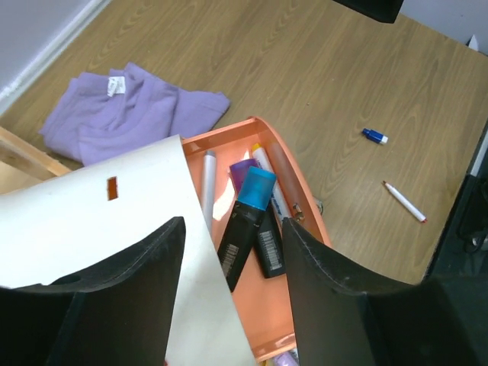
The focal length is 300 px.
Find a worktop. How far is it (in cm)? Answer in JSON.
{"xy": [305, 60], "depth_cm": 53.7}
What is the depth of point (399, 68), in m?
0.543
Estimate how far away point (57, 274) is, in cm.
18.6
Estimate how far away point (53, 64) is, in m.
0.512
